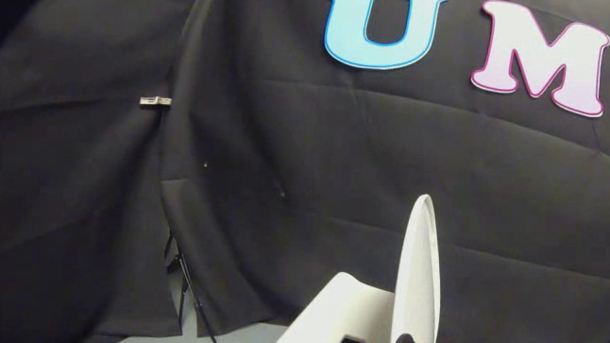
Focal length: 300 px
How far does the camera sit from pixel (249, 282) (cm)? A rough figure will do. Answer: About 126 centimeters from the camera.
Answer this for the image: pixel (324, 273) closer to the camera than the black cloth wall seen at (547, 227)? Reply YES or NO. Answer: NO.
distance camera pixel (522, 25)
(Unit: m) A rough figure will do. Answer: The depth is 0.57 meters.
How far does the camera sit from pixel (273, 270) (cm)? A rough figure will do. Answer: Around 114 centimeters.
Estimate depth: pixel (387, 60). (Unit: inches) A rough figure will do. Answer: The depth is 30 inches.
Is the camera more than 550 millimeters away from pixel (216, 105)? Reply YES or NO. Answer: YES.
